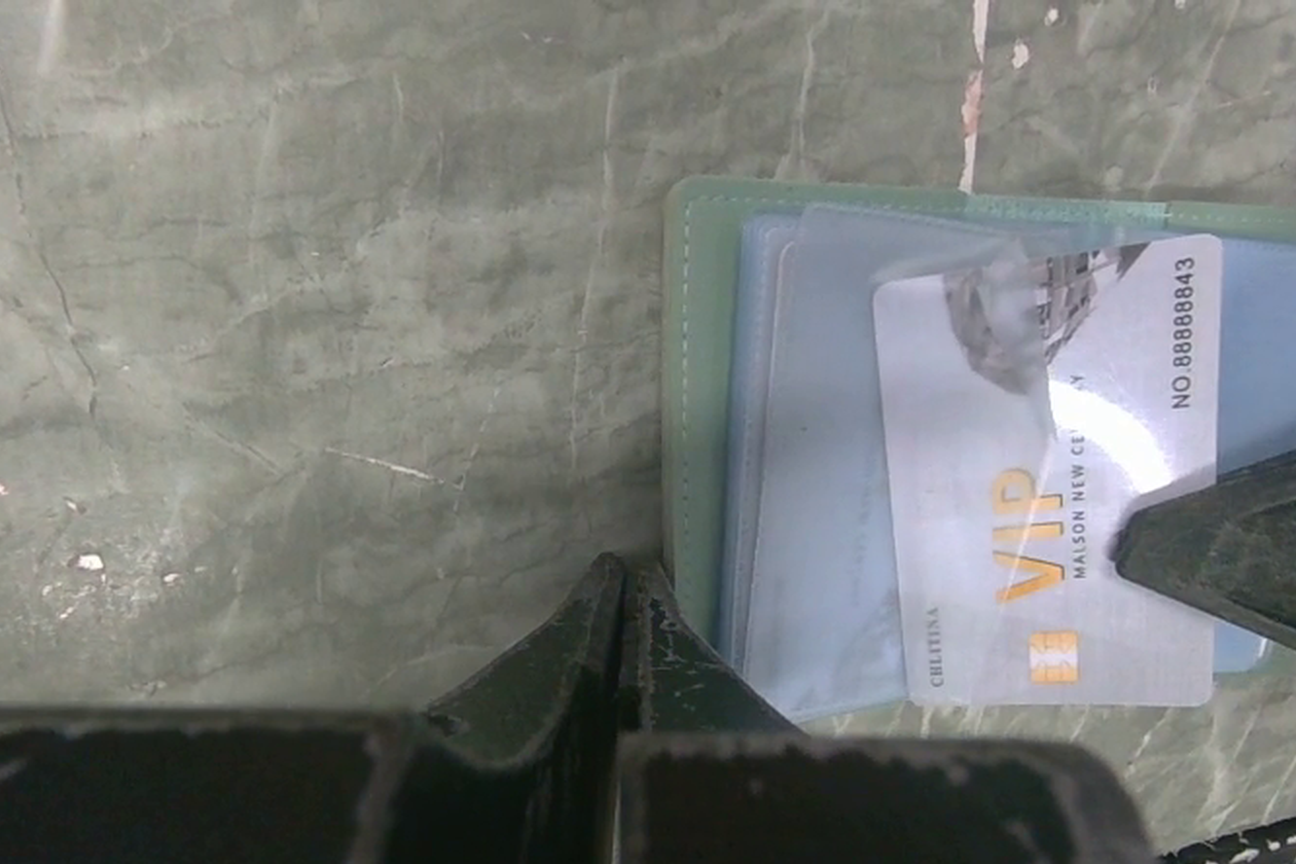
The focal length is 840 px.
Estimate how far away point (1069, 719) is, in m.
0.200
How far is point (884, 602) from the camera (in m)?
0.154
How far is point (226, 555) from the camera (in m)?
0.132
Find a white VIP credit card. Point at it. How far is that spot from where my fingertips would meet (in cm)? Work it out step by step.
Where the fingertips would meet: pixel (628, 571), depth ≈ 14.9 cm
White VIP credit card: pixel (1034, 442), depth ≈ 14.4 cm
Ahead = object depth - fingertip depth = 14.4 - 14.9 = -0.5 cm
Right of the fingertips ≈ 7.0 cm
Down from the fingertips ≈ -2.3 cm
Distance = sqrt(ahead^2 + right^2 + down^2) = sqrt((-0.5)^2 + 7.0^2 + (-2.3)^2) = 7.4 cm
